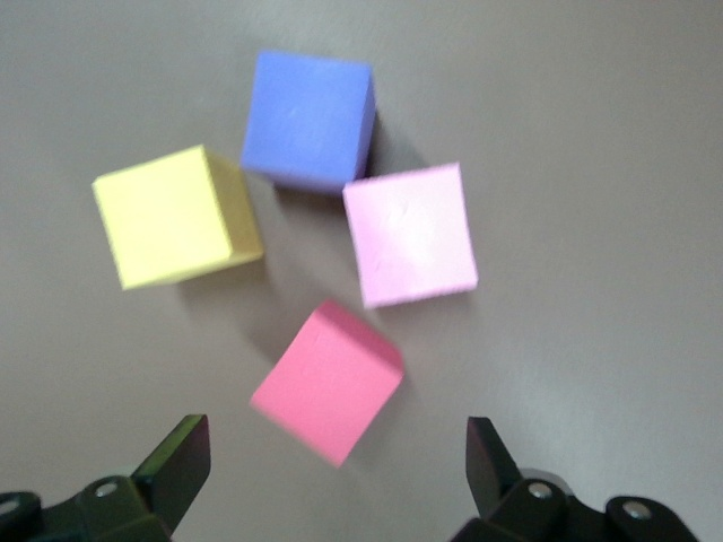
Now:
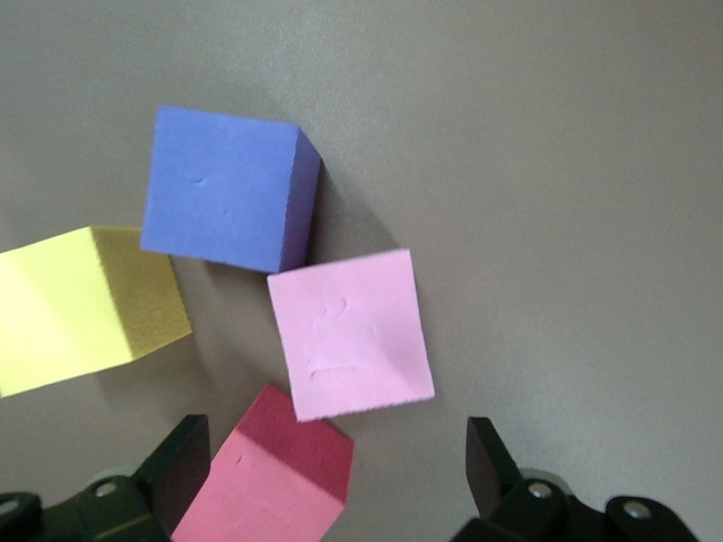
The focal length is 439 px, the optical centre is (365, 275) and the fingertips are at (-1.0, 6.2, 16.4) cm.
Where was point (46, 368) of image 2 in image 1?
[161, 262]
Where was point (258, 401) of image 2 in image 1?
[323, 305]
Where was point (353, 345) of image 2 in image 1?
[411, 242]
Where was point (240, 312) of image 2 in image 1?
[304, 236]
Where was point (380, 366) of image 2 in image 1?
[432, 260]
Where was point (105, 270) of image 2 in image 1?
[212, 182]
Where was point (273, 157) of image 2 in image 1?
[350, 91]
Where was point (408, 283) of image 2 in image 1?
[456, 192]
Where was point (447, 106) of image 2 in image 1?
[482, 64]
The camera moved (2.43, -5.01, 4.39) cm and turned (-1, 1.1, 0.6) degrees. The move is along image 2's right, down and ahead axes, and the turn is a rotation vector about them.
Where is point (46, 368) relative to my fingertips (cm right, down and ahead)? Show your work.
In image 1: (161, 262)
Lens distortion: small
Without the rotation = (161, 262) rotated by (1, -1.1, -0.6) degrees = (150, 256)
Disparity in y = 256 - 368 = -112 px
Pixels from centre = 256 - 275 = -19 px
Depth = (focal length · move down - pixels from centre · move ahead) / disparity = (439 · (-5.01) - (-19) · 4.39) / (-112) = (-2199.39 - (-83.41)) / (-112) = -2115.98 / (-112) = 18.9 cm
Right of the camera ≈ -13.9 cm
Down from the camera ≈ 4.0 cm
From the fingertips = (right, down, depth) - fingertips = (-13.9, 4.0, 18.9) - (-1.0, 6.2, 16.4) = (-12.9, -2.2, 2.5) cm
Between the fingers? no
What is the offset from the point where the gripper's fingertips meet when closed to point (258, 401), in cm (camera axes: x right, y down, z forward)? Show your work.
In image 1: (323, 305)
Lens distortion: small
Without the rotation = (323, 305) rotated by (1, -1.1, -0.6) degrees = (315, 298)
Disparity in y = 298 - 401 = -103 px
Pixels from centre = 298 - 275 = 23 px
Depth = (focal length · move down - pixels from centre · move ahead) / disparity = (439 · (-5.01) - 23 · 4.39) / (-103) = (-2199.39 - 100.97) / (-103) = -2300.36 / (-103) = 22.3 cm
Right of the camera = (x - centre x) · depth / focal length = (258 - 365) · 22.3 / 439 = -5.4 cm
Down from the camera = (y - centre y) · depth / focal length = (401 - 275) · 22.3 / 439 = 6.4 cm
From the fingertips = (right, down, depth) - fingertips = (-5.4, 6.4, 22.3) - (-1.0, 6.2, 16.4) = (-4.4, 0.2, 5.9) cm
Between the fingers? no
